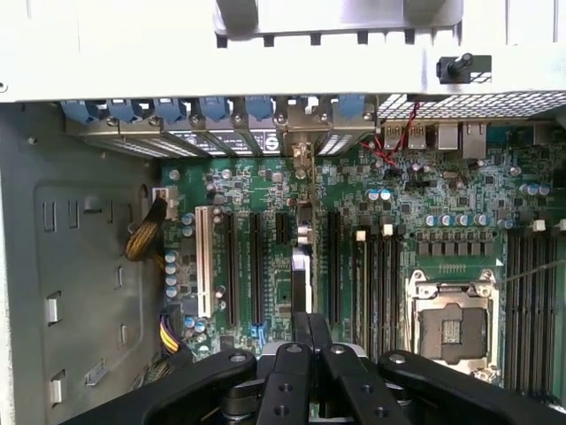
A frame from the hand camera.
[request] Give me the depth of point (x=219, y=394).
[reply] About 10.0cm.
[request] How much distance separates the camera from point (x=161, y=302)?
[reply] About 28.1cm.
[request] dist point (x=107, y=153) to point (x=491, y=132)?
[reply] About 26.8cm.
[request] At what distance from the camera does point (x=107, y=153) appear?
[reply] About 20.7cm.
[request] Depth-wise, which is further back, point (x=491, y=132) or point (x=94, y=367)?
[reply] Point (x=491, y=132).
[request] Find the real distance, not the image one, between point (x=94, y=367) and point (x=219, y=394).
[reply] About 13.1cm.
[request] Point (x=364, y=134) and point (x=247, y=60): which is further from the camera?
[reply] Point (x=364, y=134).
